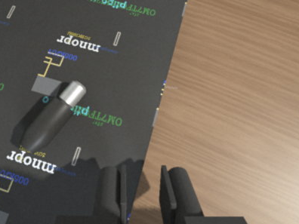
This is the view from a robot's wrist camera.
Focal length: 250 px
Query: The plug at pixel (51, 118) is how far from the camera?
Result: 0.121 meters
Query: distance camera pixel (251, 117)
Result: 0.152 meters
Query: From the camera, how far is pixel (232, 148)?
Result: 0.148 meters
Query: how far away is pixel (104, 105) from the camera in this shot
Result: 0.139 meters
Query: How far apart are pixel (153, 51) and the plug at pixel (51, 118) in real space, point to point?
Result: 0.071 meters
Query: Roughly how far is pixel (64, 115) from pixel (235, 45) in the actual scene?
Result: 0.116 meters
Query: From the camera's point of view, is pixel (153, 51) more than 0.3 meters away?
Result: no
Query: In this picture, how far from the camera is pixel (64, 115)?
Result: 0.125 meters
